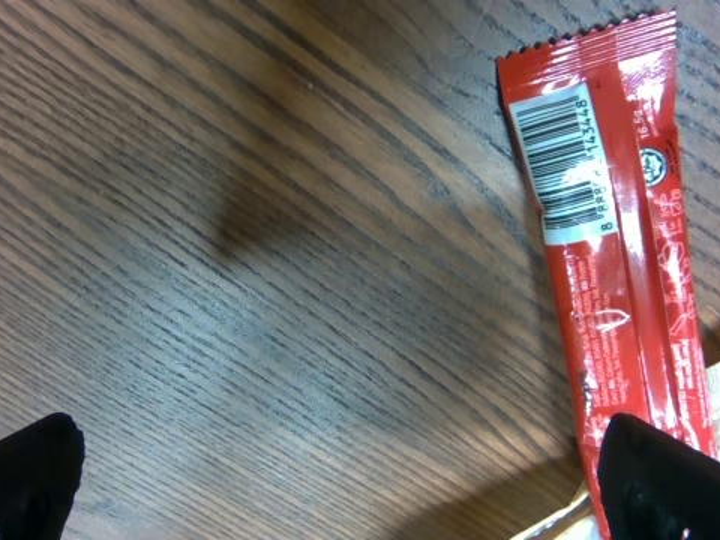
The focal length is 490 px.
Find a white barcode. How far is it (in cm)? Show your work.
Location: (560, 140)
Endpoints: (547, 95), (586, 239)
Apparent span = √((586 - 547)² + (239 - 95)²) = 149 px
True span ≈ 3.2 cm
Depth = focal length × true span / apparent span = 490 × 3.2 / 149 = 10.5 cm
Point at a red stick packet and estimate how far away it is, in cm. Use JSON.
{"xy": [590, 83], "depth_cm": 10.0}
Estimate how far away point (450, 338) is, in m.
0.130
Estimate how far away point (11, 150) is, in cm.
12.1
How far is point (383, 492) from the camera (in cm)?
15.2
